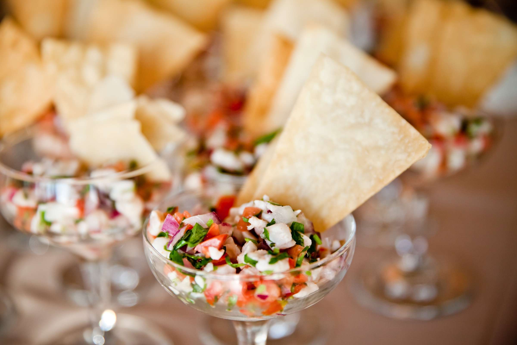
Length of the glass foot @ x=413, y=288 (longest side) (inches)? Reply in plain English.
It comes to about 2.8 in.
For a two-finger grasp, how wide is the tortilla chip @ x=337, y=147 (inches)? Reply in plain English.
2.2 in wide.
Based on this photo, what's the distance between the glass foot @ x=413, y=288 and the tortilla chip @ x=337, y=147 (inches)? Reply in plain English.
Just about 7.1 in.
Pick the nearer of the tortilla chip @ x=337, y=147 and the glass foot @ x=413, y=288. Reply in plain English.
The tortilla chip is closer.
